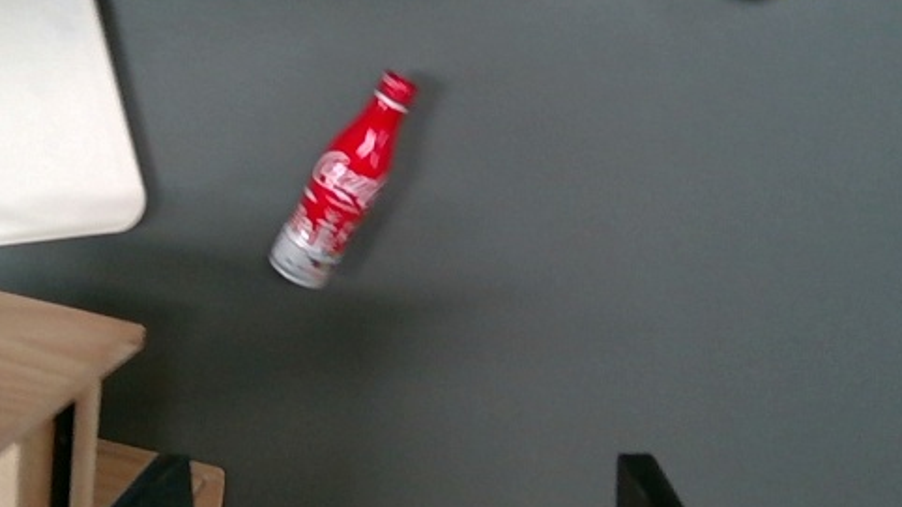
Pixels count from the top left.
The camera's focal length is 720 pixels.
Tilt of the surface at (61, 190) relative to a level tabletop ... 1 deg
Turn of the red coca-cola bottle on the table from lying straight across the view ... 60 deg
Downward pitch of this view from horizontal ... 74 deg
